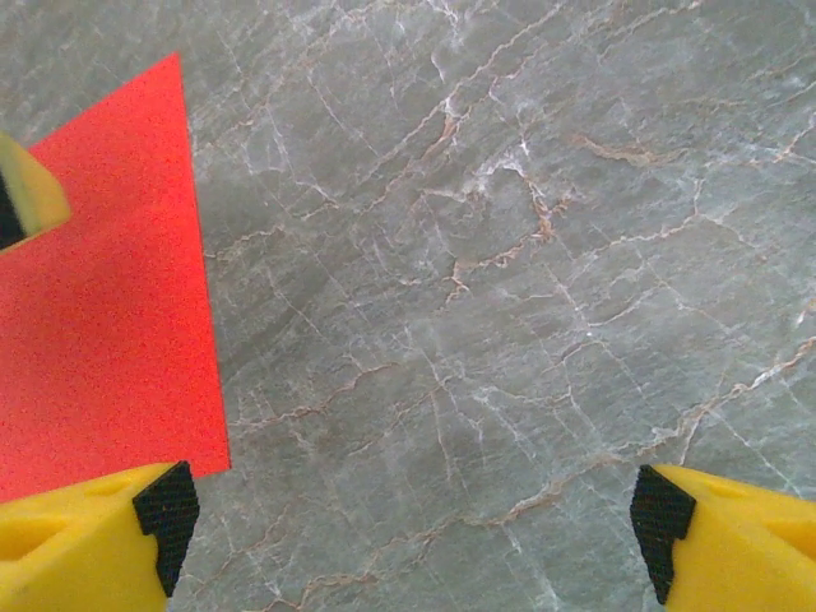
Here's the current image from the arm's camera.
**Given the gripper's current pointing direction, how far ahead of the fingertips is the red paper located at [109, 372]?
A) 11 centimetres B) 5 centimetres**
A)

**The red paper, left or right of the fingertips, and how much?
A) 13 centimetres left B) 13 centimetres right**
A)

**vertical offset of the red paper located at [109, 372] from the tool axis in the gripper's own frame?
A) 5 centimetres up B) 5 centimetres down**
B)

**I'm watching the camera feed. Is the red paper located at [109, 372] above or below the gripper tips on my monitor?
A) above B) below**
A)

